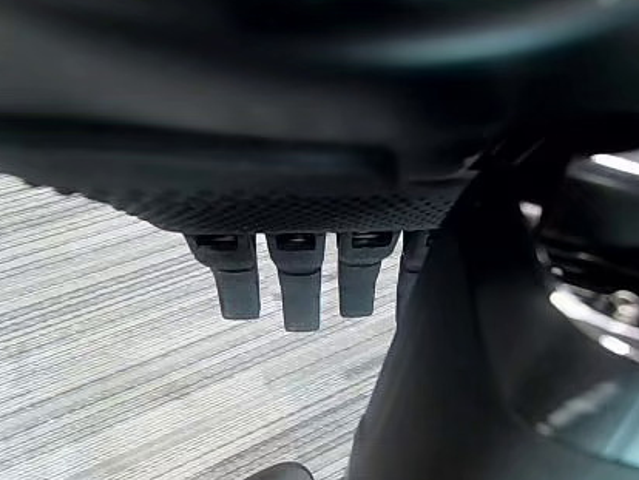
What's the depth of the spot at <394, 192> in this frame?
7.4cm.

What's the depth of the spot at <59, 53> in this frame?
5.7cm.

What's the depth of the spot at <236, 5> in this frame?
5.3cm.

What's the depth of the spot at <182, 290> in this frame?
59.5cm.

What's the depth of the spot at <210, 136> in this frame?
6.3cm.

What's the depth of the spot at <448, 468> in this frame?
6.4cm.

